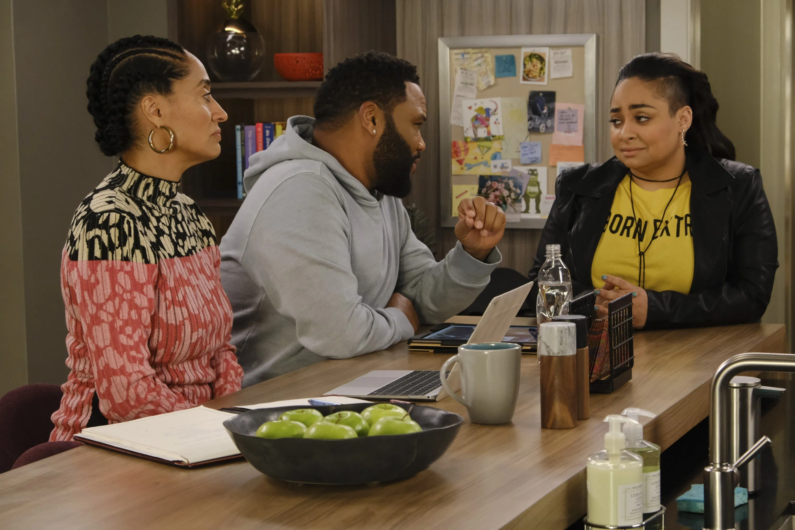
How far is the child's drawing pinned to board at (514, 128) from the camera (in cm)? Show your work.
Edge pixels: (514, 97), (515, 158)
True size: about 27.5 cm
Size in the image = sqrt((515 - 514)^2 + (158 - 97)^2) = 61 px
Focal length: about 880 px
Distance from the camera = focal length * true size / size in the image = 880 * 27.5 / 61 = 396.7 cm
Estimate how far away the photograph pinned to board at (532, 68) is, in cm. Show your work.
Edge pixels: (534, 47), (534, 84)
True size: about 16.2 cm
Size in the image = 84 - 47 = 37 px
Distance from the camera = focal length * true size / size in the image = 880 * 16.2 / 37 = 385.3 cm
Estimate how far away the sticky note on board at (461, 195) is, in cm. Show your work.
Edge pixels: (456, 184), (456, 216)
True size: about 14.8 cm
Size in the image = 216 - 184 = 32 px
Distance from the camera = focal length * true size / size in the image = 880 * 14.8 / 32 = 407.0 cm
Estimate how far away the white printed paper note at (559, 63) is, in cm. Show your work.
Edge pixels: (561, 48), (561, 78)
True size: about 12.9 cm
Size in the image = 78 - 48 = 30 px
Distance from the camera = focal length * true size / size in the image = 880 * 12.9 / 30 = 378.4 cm
